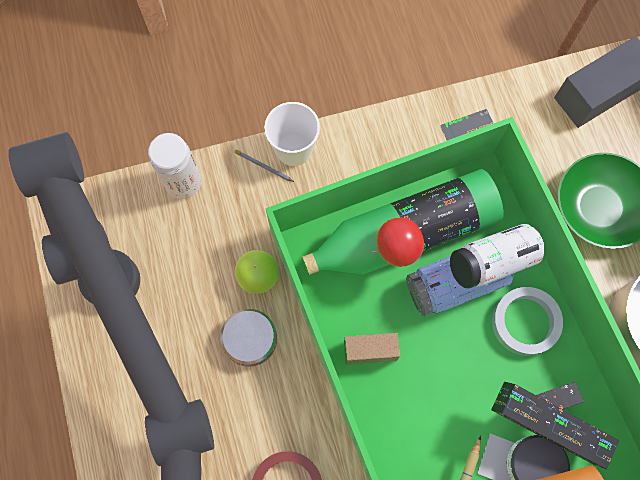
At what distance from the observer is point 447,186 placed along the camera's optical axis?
1209 millimetres

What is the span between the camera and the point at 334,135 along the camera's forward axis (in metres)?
1.319

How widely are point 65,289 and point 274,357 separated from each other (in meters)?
0.350

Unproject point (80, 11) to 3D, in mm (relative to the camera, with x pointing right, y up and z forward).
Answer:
(-721, 688, 2376)

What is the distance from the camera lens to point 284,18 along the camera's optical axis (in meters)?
2.366

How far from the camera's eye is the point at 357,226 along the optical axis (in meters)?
1.185

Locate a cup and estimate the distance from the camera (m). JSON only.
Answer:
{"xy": [292, 132], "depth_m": 1.313}

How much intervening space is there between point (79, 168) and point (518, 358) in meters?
0.704

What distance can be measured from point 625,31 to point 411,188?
1.411m

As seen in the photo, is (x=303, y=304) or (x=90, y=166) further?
(x=90, y=166)

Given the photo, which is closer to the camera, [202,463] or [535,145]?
[202,463]

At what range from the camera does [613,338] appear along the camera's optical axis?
1.116 metres

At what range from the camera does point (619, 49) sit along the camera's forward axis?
4.191 feet

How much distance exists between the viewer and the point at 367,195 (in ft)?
4.143

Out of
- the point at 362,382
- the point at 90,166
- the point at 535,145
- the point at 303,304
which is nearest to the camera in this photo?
the point at 303,304

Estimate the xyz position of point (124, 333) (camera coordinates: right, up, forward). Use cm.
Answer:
(-25.6, -12.2, 103.2)

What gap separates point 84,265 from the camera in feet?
3.380

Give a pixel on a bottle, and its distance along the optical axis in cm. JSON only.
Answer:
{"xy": [425, 209], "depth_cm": 118.8}

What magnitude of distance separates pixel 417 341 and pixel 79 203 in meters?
0.542
